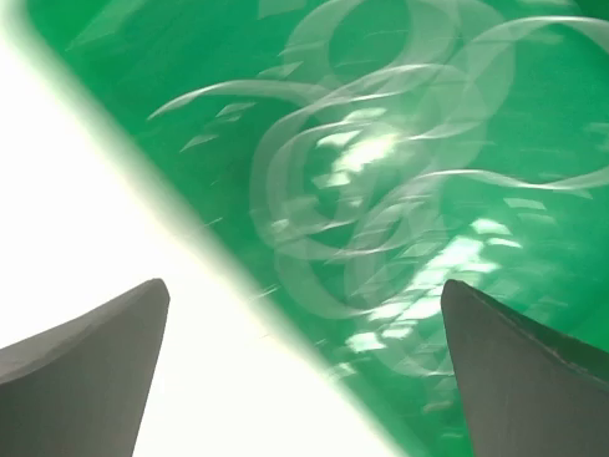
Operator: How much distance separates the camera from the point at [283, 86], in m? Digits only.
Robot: 0.305
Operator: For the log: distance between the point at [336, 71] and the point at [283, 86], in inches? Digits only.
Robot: 1.4
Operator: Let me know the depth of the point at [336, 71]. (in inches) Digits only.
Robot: 11.9
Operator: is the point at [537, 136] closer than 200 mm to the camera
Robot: no
